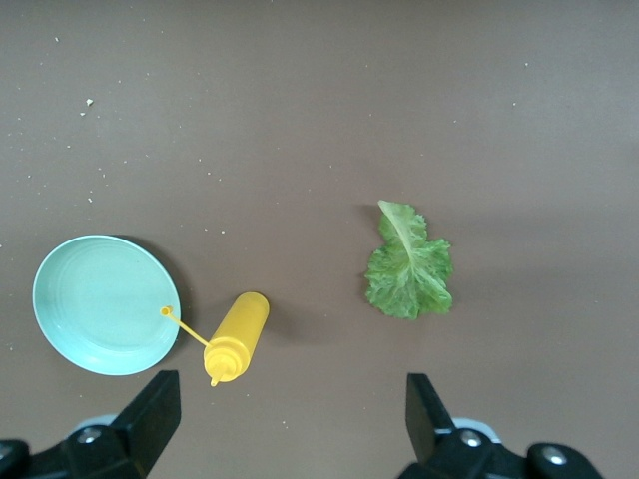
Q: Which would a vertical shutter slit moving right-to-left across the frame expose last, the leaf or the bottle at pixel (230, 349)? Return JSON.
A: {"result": "the bottle"}
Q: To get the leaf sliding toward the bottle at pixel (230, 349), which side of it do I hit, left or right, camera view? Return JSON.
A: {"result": "right"}
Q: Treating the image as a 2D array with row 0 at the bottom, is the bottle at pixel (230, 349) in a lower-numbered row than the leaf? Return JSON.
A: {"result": "yes"}
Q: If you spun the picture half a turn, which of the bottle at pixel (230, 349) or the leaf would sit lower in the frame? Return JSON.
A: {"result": "the leaf"}
